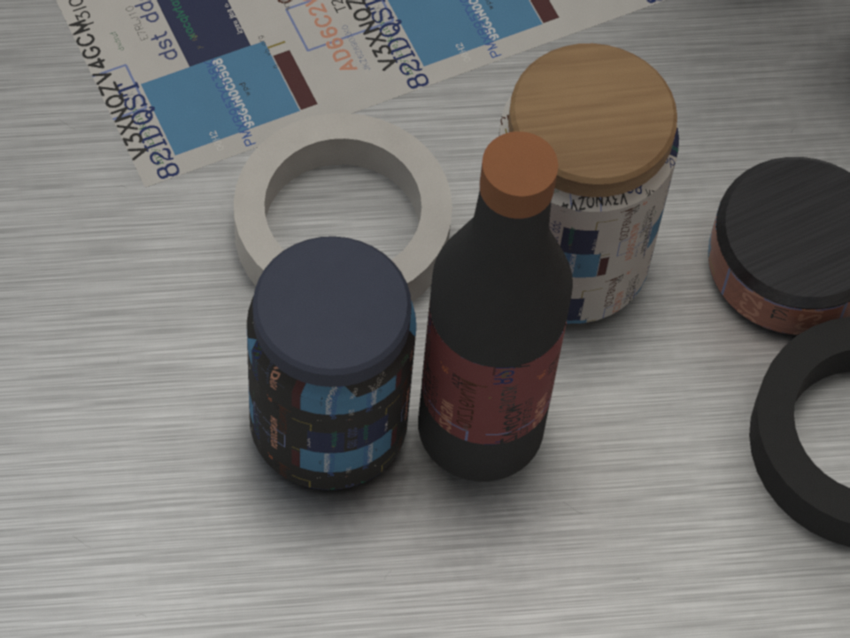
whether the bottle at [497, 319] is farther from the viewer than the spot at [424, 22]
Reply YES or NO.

NO.

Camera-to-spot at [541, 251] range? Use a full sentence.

The spot at [541, 251] appears at a camera distance of 1.04 meters.

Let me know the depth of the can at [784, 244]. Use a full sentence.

In this image, the depth of the can at [784, 244] is roughly 1.22 meters.

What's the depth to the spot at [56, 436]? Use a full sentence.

The spot at [56, 436] lies at roughly 1.19 meters from the camera.

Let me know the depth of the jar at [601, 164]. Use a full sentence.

From the viewpoint of this photo, the jar at [601, 164] is 1.12 meters away.

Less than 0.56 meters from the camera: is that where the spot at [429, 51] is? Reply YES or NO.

NO.

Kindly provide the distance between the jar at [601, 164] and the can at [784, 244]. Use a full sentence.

The straight-line distance between the jar at [601, 164] and the can at [784, 244] is 0.14 meters.

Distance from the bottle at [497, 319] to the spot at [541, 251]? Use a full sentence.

The straight-line distance between the spot at [541, 251] and the bottle at [497, 319] is 0.04 meters.

